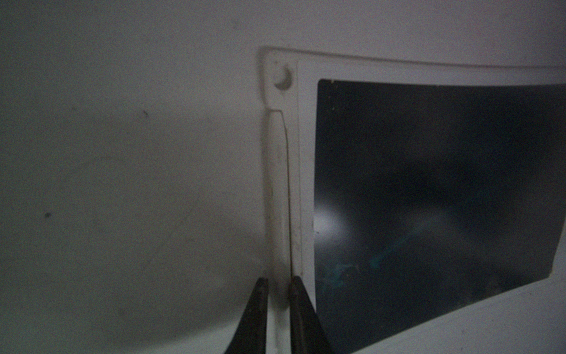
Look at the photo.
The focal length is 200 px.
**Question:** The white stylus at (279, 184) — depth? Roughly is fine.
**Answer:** 9 cm.

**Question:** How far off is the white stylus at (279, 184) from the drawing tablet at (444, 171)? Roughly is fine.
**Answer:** 10 cm.

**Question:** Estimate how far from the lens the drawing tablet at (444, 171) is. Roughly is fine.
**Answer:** 11 cm.

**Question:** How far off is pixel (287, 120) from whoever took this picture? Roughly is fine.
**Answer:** 8 cm.

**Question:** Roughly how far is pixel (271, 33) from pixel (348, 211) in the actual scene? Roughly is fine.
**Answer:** 8 cm.

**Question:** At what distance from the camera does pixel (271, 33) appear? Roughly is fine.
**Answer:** 8 cm.

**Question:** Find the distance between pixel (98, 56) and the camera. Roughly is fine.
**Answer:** 6 cm.

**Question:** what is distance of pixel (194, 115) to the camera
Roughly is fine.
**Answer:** 8 cm.

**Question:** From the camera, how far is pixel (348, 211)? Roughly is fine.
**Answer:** 10 cm.

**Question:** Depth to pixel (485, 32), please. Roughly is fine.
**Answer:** 10 cm.

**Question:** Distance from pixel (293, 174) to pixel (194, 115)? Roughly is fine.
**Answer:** 5 cm.

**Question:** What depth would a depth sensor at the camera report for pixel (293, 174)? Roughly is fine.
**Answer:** 9 cm.

